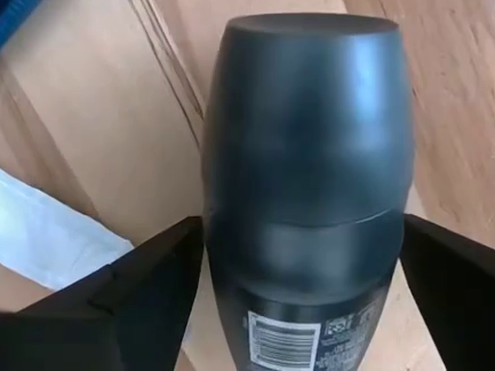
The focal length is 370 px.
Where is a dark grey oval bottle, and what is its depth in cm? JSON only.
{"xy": [304, 131], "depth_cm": 6.5}
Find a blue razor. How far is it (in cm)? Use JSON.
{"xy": [1, 10], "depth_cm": 8.9}
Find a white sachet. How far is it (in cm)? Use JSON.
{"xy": [13, 216], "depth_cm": 10.9}
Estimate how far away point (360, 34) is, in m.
0.063
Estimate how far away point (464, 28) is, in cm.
9.6
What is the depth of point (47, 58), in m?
0.098
